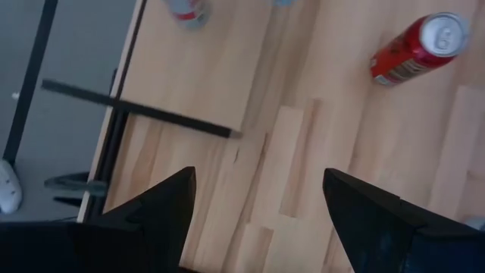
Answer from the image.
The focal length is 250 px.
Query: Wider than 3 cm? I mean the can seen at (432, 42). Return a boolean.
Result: True
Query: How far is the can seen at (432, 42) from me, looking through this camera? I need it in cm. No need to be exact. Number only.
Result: 28
